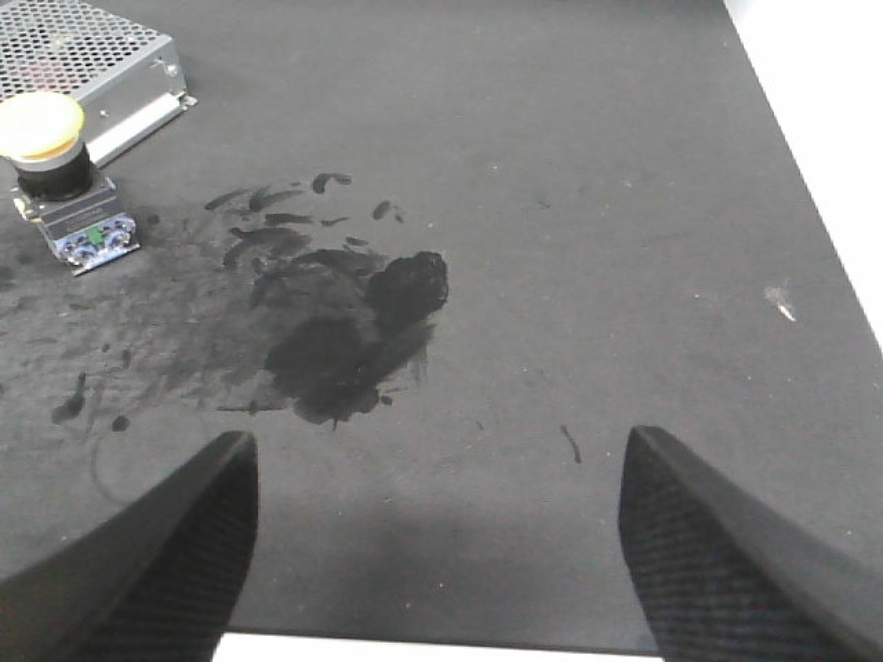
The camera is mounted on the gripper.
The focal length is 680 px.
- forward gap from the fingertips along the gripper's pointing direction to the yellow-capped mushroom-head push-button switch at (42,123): 0.188 meters
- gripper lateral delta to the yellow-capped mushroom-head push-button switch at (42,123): 0.161 meters left
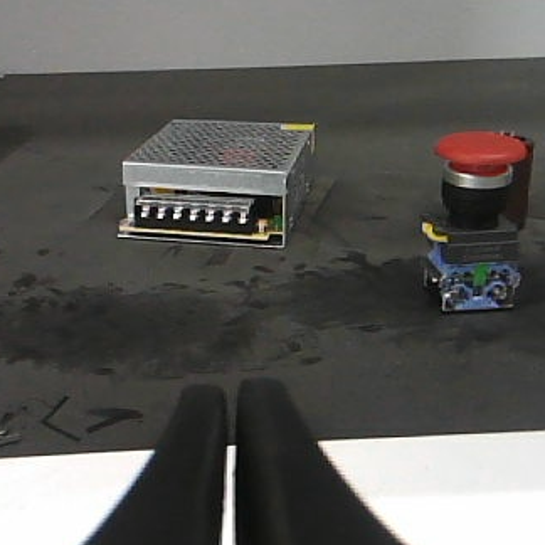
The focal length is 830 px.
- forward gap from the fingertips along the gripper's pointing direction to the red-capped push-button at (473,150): 0.245 meters
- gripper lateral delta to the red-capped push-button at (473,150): 0.108 meters right
